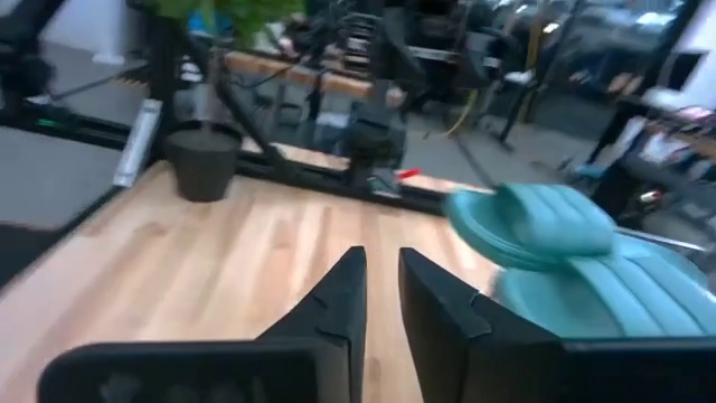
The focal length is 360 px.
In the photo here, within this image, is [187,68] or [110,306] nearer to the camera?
[110,306]

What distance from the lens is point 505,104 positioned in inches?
189.02

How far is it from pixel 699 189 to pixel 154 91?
12.491ft

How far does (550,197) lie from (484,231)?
0.082m

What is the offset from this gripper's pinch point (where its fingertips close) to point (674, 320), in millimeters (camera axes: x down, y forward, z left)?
(59, 122, -192)

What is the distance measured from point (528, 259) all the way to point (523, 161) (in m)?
4.501

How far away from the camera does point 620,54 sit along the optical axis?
419.4 cm

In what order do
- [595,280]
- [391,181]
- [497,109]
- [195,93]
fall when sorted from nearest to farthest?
1. [595,280]
2. [195,93]
3. [391,181]
4. [497,109]

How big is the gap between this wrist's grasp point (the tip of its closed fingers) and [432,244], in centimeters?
54.0

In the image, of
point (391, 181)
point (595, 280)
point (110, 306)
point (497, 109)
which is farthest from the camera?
point (497, 109)

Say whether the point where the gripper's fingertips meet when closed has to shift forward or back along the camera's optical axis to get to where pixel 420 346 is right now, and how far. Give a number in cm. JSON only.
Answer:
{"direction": "back", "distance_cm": 2.2}

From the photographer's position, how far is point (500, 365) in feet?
0.173

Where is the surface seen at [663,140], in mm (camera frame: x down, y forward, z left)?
(-538, 3303, -2811)

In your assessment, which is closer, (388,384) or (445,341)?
(445,341)

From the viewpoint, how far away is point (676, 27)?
12.941ft

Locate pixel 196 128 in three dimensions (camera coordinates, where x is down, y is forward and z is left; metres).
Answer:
(-0.117, 0.597, 0.265)

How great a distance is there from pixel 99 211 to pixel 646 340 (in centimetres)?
60.3

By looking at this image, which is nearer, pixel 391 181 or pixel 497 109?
pixel 391 181

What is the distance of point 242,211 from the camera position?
0.585 m

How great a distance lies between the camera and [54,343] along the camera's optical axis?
330mm

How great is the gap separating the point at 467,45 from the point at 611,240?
0.761ft

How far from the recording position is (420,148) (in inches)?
153.07

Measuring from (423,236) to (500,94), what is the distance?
184.72 inches

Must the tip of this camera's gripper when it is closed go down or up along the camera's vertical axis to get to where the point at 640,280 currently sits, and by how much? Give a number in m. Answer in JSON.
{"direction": "down", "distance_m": 0.040}

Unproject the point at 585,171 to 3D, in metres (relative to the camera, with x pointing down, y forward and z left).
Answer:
(-0.295, 3.889, -2.455)

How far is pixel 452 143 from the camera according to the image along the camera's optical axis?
4285 mm

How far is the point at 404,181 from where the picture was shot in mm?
791
